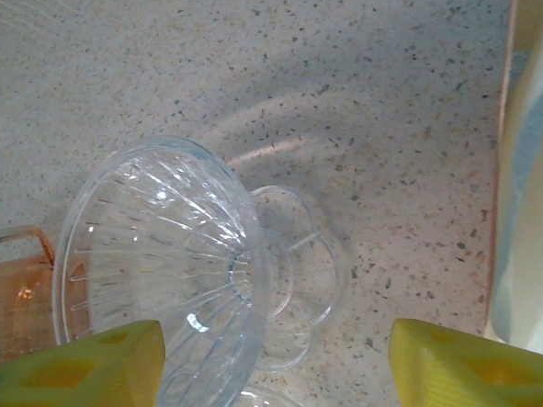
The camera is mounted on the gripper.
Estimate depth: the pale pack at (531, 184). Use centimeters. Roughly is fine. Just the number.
14
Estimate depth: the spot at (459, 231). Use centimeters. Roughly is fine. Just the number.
15
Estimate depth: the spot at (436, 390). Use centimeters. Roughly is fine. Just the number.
7
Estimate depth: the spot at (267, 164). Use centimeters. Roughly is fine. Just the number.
20
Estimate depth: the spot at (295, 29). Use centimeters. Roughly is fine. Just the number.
21
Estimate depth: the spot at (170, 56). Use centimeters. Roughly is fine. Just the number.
26
